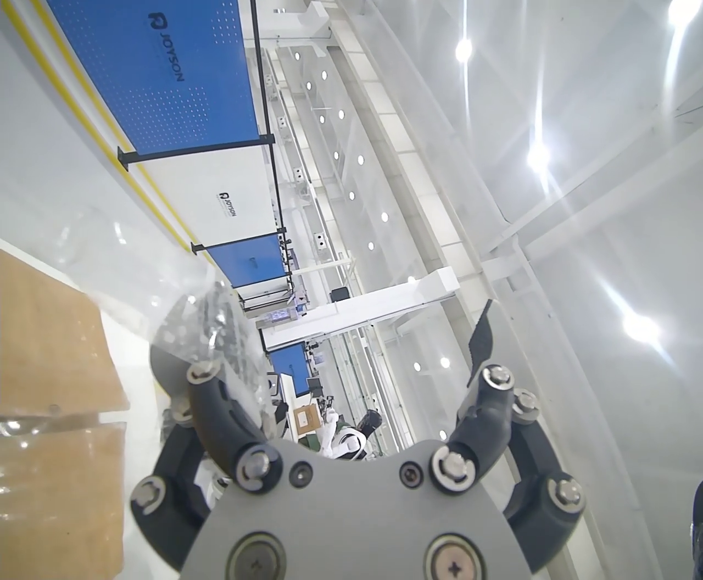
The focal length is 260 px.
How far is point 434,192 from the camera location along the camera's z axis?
25.658 ft

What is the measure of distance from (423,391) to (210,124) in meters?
9.07

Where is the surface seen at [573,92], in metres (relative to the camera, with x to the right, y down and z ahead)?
(4.406, -4.054, 4.940)

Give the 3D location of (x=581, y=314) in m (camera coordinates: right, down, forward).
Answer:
(5.429, 0.615, 6.179)

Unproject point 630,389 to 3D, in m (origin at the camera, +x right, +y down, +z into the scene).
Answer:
(6.144, 2.253, 5.463)

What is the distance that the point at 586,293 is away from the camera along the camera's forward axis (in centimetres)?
597.6

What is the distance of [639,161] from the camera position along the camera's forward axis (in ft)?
14.38

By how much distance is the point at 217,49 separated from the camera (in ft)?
4.72

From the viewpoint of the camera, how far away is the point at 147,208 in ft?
6.83

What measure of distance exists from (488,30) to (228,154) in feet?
25.78

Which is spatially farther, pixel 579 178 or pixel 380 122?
pixel 380 122

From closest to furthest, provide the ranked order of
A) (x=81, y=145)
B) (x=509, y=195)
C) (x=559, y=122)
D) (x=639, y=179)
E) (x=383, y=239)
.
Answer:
(x=81, y=145) < (x=639, y=179) < (x=559, y=122) < (x=509, y=195) < (x=383, y=239)

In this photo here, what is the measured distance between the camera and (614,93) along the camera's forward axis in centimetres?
430.2

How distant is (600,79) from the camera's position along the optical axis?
4405 millimetres

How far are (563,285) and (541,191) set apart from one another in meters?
2.41

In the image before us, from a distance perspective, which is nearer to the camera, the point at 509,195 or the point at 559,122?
the point at 559,122

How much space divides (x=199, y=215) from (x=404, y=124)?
778.7 cm

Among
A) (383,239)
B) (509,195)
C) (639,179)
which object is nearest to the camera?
(639,179)

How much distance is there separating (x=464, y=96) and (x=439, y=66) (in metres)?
1.35

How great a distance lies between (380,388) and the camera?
8.89 meters

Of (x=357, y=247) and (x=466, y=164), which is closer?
(x=466, y=164)

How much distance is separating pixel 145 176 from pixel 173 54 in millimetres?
1030

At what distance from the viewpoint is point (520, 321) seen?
7.45m
